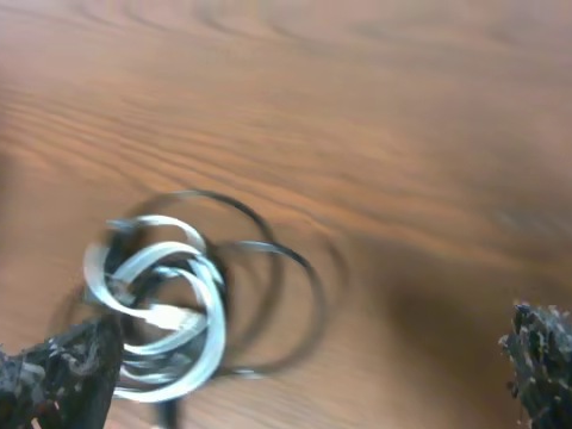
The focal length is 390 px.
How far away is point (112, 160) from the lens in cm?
37.2

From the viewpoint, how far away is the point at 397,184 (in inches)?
11.98

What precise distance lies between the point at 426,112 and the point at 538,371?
11.47 inches

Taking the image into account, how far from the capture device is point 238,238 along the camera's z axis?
1.003ft

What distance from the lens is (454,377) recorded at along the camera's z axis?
0.230 m

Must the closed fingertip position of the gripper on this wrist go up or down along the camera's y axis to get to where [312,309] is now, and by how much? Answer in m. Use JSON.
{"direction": "down", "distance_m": 0.031}

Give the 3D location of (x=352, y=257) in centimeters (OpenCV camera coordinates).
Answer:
(4.9, 3.2, 28.1)

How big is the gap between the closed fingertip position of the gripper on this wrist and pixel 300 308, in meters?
0.178

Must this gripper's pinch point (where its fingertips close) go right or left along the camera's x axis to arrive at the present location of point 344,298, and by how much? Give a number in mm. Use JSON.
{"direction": "right", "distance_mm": 36}

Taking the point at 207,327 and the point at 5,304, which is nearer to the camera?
the point at 207,327

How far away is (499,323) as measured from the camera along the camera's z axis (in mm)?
240

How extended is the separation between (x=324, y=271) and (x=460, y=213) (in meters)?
0.111

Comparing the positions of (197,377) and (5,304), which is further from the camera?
(5,304)

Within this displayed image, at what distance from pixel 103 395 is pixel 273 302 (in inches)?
7.48

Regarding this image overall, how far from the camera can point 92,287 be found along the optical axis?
1.002 ft

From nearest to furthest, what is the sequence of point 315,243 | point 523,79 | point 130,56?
point 315,243, point 523,79, point 130,56

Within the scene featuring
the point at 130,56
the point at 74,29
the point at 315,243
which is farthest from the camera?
the point at 74,29

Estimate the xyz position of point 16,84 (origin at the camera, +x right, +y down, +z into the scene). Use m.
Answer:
(-0.311, -0.151, 0.460)

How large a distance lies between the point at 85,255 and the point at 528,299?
33.2 cm

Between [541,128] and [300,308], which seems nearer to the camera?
[300,308]

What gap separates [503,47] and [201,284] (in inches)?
13.79

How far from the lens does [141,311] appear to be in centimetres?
28.7

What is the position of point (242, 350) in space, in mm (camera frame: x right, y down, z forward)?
(-29, 92, 263)

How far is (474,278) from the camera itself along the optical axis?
25.7 cm

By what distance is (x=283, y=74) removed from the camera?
39.0 centimetres

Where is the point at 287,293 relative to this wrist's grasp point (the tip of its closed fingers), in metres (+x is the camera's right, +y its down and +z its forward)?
(-0.004, 0.022, 0.182)

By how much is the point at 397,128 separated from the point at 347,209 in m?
0.092
